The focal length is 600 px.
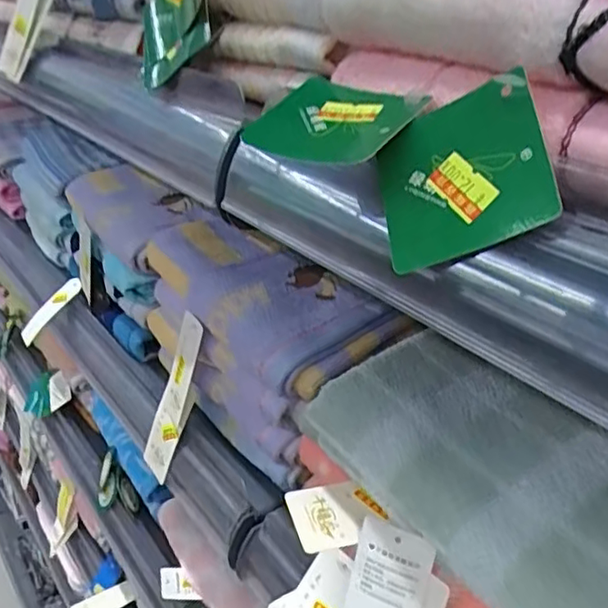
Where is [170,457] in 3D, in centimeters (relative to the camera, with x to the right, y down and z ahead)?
(-9.8, 11.3, 44.0)

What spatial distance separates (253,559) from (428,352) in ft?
0.56

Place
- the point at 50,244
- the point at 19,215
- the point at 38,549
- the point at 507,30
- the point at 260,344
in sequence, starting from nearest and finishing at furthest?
the point at 507,30
the point at 260,344
the point at 50,244
the point at 19,215
the point at 38,549

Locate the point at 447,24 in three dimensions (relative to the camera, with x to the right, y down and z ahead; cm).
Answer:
(4.7, -9.1, 19.3)

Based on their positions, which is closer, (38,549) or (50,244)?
(50,244)

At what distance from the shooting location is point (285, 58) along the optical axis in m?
0.29

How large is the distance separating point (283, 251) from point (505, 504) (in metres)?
0.25

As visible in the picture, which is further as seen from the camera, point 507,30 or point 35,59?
point 35,59

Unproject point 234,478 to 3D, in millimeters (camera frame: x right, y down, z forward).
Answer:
(-46, 115, 392)

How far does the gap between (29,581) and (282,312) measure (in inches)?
56.55

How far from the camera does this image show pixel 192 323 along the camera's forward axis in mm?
421

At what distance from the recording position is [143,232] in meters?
0.48

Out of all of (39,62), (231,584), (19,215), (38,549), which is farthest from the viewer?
(38,549)

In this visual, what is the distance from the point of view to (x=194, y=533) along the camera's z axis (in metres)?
0.55

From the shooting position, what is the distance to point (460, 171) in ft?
0.58

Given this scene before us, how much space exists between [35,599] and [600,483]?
1554 mm

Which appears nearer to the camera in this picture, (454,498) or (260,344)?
(454,498)

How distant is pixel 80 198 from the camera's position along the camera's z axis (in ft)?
1.95

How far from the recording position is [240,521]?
0.38 m

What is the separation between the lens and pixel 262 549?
0.37m

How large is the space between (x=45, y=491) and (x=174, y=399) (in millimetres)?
759

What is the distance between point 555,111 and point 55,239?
1.976ft

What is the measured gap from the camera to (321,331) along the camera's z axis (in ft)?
1.20
